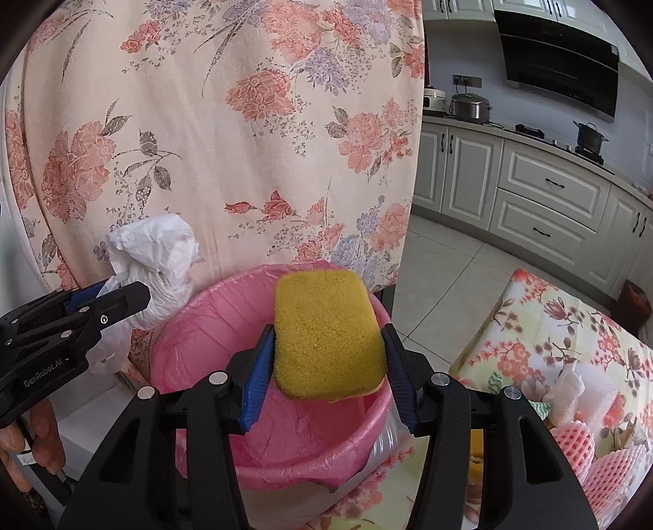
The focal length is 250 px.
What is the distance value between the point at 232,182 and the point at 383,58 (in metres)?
0.345

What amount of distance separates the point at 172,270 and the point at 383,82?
1.453 feet

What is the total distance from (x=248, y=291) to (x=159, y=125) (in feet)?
0.751

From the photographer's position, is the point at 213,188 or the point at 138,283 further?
the point at 213,188

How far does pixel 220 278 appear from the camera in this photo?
331 millimetres

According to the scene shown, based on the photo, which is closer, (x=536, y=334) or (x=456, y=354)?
(x=536, y=334)

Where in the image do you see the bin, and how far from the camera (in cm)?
[196,326], 26.2 cm

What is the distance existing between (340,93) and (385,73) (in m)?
0.118

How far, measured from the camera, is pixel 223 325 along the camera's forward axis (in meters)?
0.297

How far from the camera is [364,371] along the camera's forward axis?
9.9 cm

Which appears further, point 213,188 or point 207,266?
point 207,266

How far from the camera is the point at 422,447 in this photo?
0.595ft

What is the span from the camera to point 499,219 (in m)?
1.324

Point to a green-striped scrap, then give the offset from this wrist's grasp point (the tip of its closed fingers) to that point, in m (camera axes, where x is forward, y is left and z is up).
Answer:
(496,381), offset (0.072, -0.175, -0.081)

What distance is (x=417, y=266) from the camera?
1368mm

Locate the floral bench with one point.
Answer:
[543,322]

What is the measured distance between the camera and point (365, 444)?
0.146m

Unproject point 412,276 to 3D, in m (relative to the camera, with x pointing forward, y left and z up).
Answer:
(1.308, -0.457, -0.038)

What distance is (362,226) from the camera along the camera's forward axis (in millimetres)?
485

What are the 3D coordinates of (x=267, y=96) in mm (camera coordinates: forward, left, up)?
(241, 72, 205)
